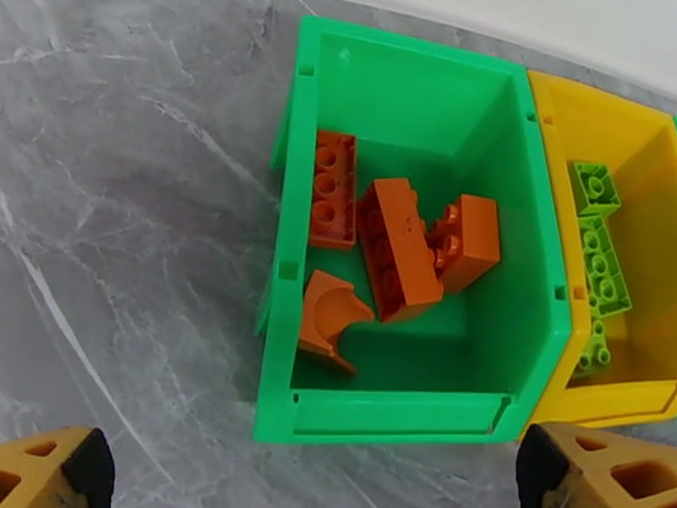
In 3D, how far are the fingertips from the yellow bin seen at (661, 226)?
Answer: I estimate 0.278 meters.
